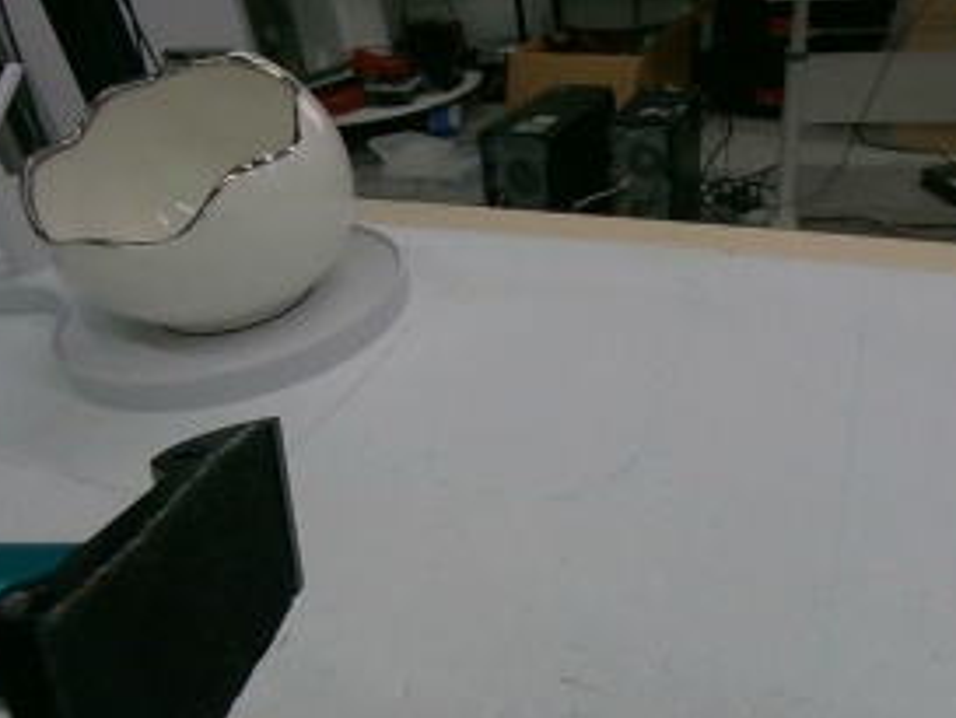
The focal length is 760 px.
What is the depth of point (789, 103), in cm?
165.1
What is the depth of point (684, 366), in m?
0.320
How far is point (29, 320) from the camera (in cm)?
40.4
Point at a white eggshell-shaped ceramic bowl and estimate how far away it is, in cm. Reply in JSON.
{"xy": [225, 127], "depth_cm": 36.4}
